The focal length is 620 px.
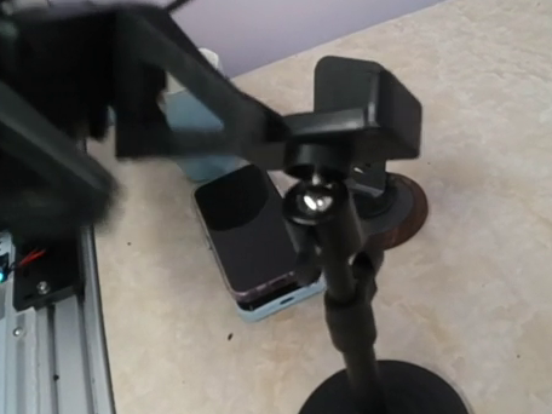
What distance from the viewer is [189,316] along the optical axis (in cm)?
48.3

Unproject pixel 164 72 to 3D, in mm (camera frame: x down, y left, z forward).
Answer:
(-55, 46, 247)

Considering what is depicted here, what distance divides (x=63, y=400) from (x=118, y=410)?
2.02 inches

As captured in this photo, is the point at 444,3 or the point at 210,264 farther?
the point at 444,3

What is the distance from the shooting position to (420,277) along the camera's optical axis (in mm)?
455

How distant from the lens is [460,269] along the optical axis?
0.45 metres

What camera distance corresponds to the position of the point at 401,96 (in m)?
0.22

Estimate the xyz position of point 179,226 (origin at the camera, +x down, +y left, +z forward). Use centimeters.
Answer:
(1.9, 8.9, 57.0)

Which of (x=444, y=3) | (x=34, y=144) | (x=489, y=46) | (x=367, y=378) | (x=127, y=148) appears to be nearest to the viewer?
(x=34, y=144)

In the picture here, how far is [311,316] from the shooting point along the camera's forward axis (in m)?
0.45

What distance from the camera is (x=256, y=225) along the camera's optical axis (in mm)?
512

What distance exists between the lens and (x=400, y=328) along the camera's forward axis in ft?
1.40

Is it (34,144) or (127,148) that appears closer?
(34,144)

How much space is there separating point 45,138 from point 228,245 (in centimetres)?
35.1

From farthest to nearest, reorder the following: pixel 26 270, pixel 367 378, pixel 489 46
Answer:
pixel 489 46 > pixel 26 270 > pixel 367 378

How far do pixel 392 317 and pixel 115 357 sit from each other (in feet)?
0.71

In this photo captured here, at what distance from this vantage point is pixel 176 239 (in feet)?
1.83

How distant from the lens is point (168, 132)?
0.795 feet

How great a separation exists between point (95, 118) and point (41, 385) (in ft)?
0.96

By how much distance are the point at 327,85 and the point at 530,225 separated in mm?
193

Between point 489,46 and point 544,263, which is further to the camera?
point 489,46

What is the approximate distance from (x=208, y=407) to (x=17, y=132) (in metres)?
0.31

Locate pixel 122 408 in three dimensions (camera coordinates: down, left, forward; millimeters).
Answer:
(147, 112, 432)
